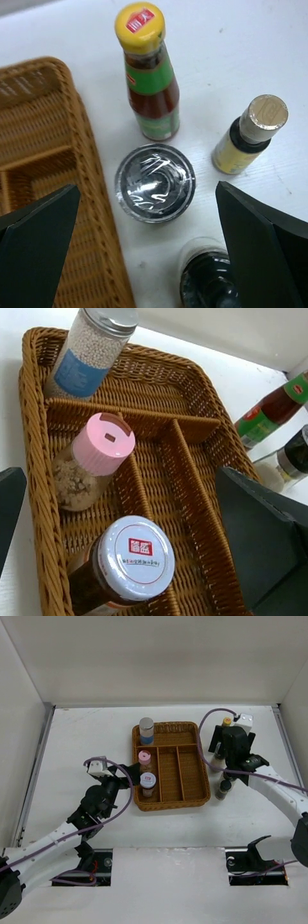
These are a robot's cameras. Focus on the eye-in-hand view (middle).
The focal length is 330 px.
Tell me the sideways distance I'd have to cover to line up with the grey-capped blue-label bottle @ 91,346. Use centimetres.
Close to 3.4cm left.
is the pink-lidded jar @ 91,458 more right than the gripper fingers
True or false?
False.
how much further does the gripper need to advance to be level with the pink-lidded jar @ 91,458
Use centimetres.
The pink-lidded jar @ 91,458: 8.1cm.
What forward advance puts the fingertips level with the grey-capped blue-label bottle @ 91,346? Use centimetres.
20.2cm or so.
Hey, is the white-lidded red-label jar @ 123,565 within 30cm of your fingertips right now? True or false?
True.
